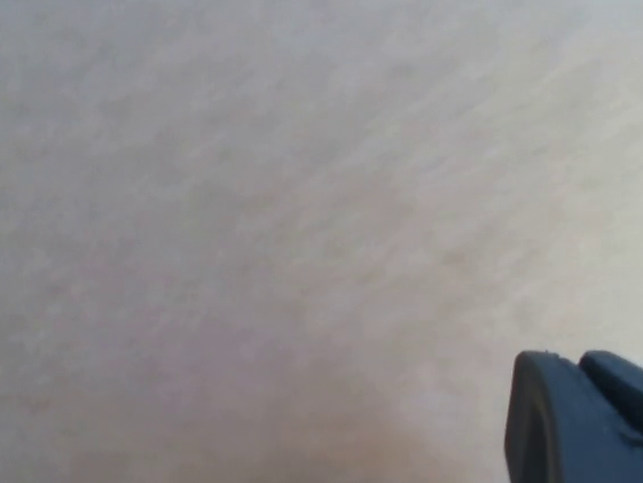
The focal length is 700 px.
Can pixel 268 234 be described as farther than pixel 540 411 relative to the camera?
Yes

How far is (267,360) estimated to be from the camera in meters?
0.147

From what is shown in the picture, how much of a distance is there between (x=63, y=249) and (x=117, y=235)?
11mm

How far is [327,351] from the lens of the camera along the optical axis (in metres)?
0.151

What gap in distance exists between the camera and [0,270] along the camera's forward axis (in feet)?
0.471

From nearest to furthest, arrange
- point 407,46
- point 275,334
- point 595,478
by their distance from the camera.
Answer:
point 595,478 < point 275,334 < point 407,46

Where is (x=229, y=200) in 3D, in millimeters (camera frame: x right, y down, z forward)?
(-21, -10, 161)

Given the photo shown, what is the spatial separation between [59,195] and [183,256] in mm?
30

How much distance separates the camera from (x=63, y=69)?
16.9cm

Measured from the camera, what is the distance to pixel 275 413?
142mm

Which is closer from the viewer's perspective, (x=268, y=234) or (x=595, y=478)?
(x=595, y=478)

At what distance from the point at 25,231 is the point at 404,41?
113 mm

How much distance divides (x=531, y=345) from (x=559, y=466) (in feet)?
0.282

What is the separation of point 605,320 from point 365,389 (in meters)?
0.065

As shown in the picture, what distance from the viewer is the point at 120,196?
0.512 feet

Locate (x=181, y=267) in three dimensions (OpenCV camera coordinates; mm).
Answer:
(-31, 6, 152)

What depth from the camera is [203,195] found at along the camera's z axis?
0.527 ft

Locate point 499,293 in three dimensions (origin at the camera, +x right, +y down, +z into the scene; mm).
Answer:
(42, 12, 167)

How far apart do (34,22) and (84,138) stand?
38 millimetres

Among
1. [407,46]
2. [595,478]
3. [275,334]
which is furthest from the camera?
[407,46]

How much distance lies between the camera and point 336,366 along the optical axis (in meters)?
0.150

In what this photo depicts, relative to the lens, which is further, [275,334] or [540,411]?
[275,334]

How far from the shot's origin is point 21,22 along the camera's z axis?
17.4cm
